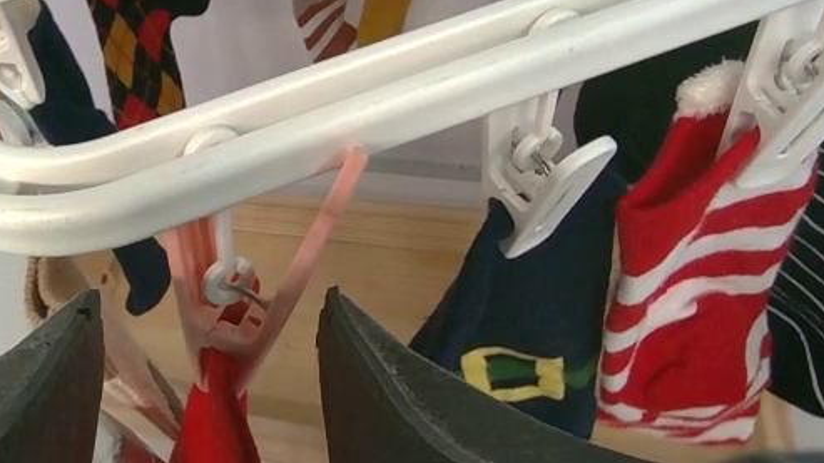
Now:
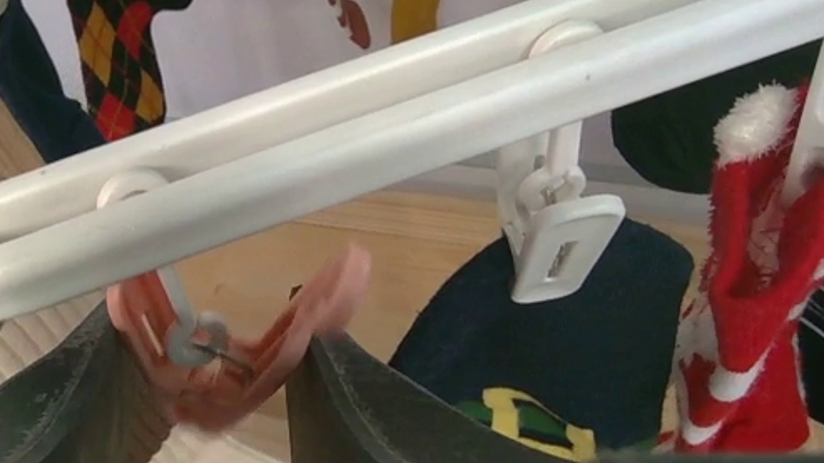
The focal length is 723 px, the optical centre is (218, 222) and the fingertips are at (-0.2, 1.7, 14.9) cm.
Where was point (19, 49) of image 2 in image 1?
[48, 57]
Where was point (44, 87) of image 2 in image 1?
[68, 92]
